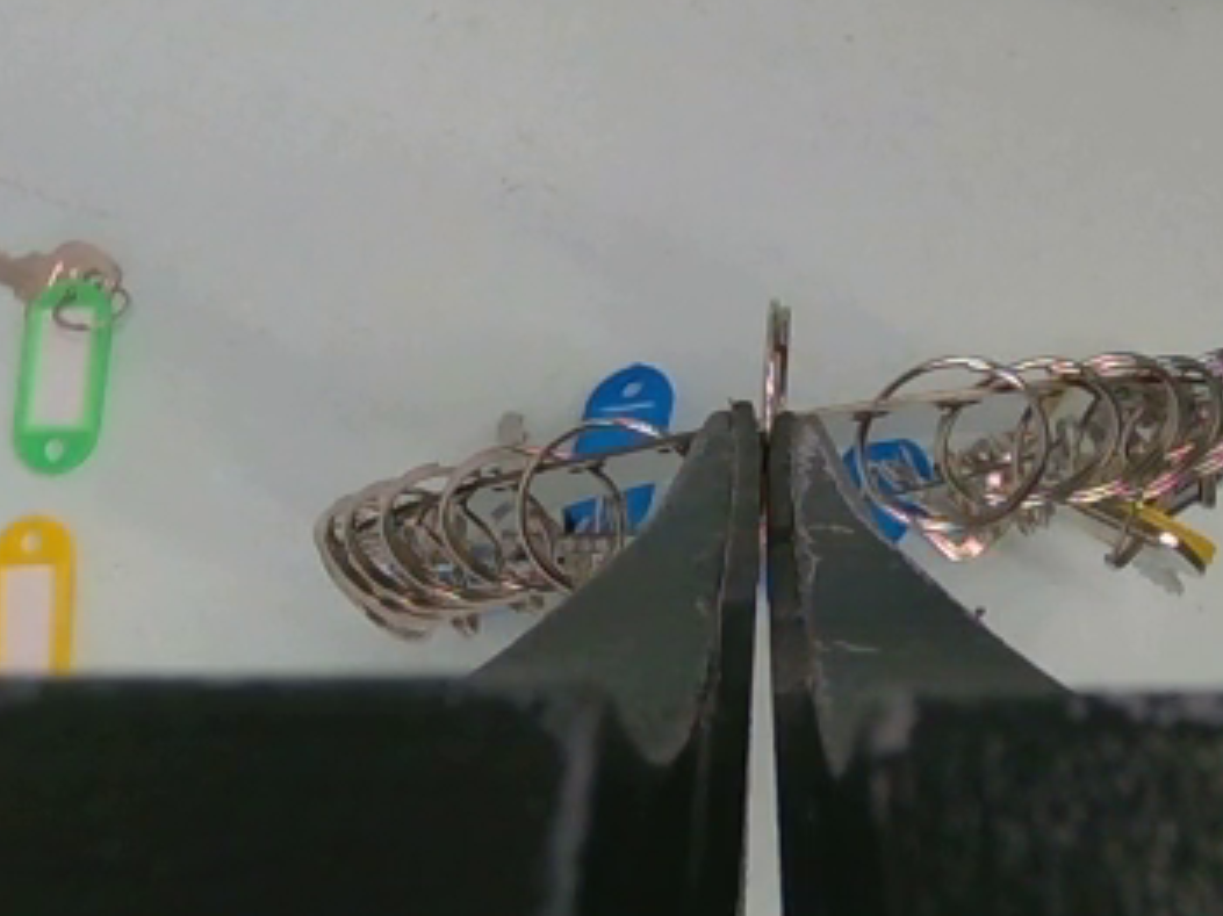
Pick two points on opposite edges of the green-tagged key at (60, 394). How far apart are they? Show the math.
Actual span ≈ 4.8 cm
Endpoints: (50, 470), (76, 280)
Span in pixels = √((76 − 50)² + (470 − 280)²) = 192 px
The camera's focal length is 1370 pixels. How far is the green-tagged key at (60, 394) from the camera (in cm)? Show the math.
Distance = focal length × actual span ÷ span in pixels = 1370 × 4.8 ÷ 192 = 34.2 cm
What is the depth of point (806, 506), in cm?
11.4
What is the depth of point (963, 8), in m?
0.351
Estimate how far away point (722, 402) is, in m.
0.327
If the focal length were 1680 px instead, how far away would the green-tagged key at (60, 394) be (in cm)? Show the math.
Distance = focal length × actual span ÷ span in pixels = 1680 × 4.8 ÷ 192 = 42.0 cm
